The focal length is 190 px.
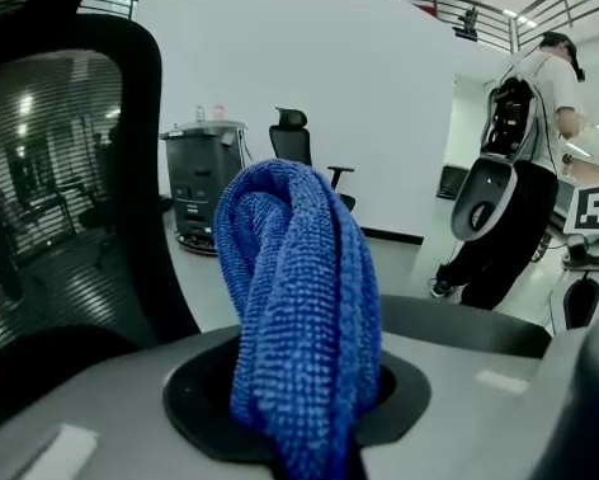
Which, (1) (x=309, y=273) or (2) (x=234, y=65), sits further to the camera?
(2) (x=234, y=65)

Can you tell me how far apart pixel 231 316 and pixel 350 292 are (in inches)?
45.82

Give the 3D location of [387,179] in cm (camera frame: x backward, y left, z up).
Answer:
(-159.2, -79.8, 53.5)

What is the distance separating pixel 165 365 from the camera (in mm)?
62

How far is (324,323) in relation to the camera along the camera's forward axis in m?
0.063

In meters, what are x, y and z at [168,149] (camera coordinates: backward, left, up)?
(-1.155, 0.978, 0.672)

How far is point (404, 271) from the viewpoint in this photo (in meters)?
1.462

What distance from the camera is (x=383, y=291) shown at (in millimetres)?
1291

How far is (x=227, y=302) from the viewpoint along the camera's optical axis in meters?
1.139

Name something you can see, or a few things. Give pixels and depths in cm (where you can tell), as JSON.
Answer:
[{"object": "bunched blue cloth", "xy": [297, 291], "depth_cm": 6.6}, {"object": "backpack", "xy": [509, 117]}]

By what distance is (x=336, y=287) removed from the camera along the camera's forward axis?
0.221 ft

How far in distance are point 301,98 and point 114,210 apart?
174.3 cm

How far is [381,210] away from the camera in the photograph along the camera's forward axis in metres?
1.742

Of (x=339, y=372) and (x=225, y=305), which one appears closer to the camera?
(x=339, y=372)

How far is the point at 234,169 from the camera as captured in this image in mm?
1382

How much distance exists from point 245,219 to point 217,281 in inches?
53.34

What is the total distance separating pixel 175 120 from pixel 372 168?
6.837 ft

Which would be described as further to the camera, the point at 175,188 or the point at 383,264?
the point at 383,264
